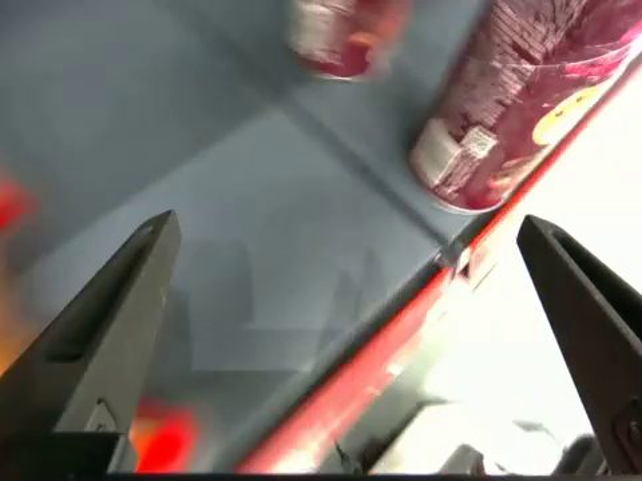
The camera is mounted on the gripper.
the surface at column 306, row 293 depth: 23 centimeters.
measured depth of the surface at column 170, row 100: 28 centimeters.
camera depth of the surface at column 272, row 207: 26 centimeters.
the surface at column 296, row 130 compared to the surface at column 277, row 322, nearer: The surface at column 277, row 322.
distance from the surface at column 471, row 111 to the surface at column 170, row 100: 18 centimeters.
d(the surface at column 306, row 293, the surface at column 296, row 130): 11 centimeters.
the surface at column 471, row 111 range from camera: 21 centimeters.
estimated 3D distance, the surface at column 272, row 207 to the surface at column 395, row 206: 7 centimeters.
